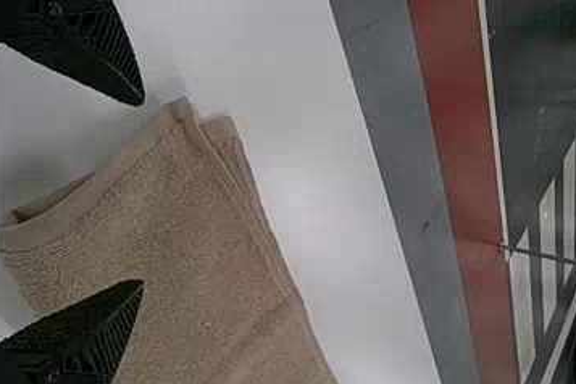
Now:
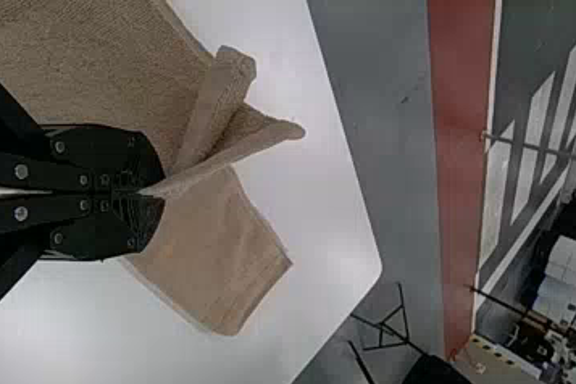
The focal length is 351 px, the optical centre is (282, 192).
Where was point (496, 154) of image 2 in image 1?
[516, 263]
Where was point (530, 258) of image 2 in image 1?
[573, 367]
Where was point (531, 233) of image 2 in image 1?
[568, 337]
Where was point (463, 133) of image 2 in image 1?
[483, 244]
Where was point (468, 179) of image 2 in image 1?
[494, 291]
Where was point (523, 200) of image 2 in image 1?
[552, 304]
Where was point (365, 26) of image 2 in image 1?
[385, 165]
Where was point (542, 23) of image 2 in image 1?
[535, 140]
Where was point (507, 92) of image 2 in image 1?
[516, 203]
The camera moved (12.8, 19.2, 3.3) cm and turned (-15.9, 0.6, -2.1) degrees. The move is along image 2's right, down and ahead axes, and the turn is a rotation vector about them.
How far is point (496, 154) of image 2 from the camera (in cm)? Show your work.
Same point in image 1: (516, 263)
Lens distortion: small
Corrected for the turn = (516, 263) rotated by (15.9, -0.6, 2.1) degrees = (505, 173)
Disparity in y = 173 − 154 = 19 px
Pixels from centre = 173 − 192 = -19 px
Depth = (focal length × move down − pixels from centre × move ahead) / disparity = (351 × 19.2 − (-19) × 3.3) / 19 = (6739.2 − (-62.7)) / 19 = 6801.9 / 19 = 358.0 cm
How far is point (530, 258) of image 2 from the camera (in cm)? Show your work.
Same point in image 1: (573, 367)
Lens distortion: small
Corrected for the turn = (573, 367) rotated by (15.9, -0.6, 2.1) degrees = (536, 266)
Disparity in y = 266 − 258 = 8 px, too small to triangulate
Depth ≈ 714.8 cm
